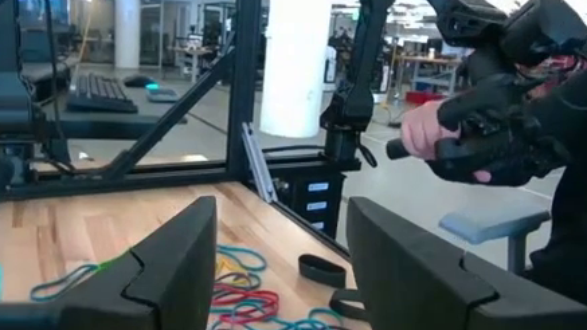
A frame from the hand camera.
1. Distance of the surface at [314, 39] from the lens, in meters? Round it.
2.90
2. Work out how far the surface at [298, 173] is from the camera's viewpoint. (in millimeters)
838
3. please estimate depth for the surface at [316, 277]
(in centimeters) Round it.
48
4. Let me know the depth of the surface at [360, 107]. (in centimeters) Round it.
81
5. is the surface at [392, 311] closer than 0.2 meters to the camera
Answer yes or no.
yes
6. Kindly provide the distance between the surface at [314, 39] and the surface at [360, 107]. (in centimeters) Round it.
222
